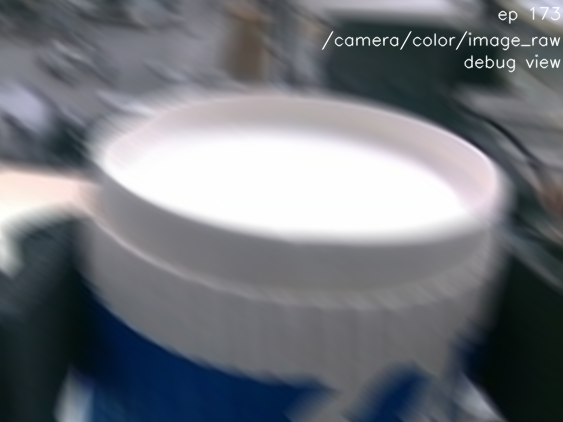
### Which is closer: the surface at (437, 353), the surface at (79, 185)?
surface at (437, 353)

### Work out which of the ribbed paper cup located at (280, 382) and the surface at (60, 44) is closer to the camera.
ribbed paper cup located at (280, 382)

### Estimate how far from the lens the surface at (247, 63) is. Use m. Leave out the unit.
3.311

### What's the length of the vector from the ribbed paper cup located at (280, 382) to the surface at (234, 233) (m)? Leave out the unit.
0.019

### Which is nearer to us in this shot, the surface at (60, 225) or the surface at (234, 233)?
surface at (234, 233)

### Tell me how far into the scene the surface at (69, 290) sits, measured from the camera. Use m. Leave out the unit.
0.086

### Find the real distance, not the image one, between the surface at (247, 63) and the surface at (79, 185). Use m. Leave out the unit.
2.866

